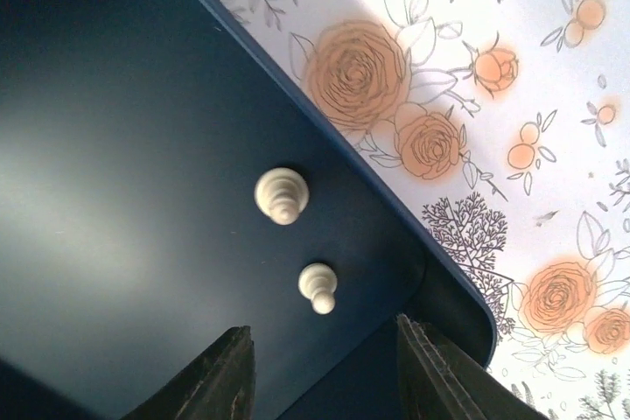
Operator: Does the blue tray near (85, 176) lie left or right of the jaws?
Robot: Looks like left.
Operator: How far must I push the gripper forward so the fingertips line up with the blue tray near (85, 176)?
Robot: The blue tray near (85, 176): 5.4 centimetres.
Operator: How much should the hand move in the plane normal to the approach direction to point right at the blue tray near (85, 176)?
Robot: The gripper should go 9.1 centimetres to the left and 2.6 centimetres up.
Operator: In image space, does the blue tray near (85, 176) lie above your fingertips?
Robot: Yes.
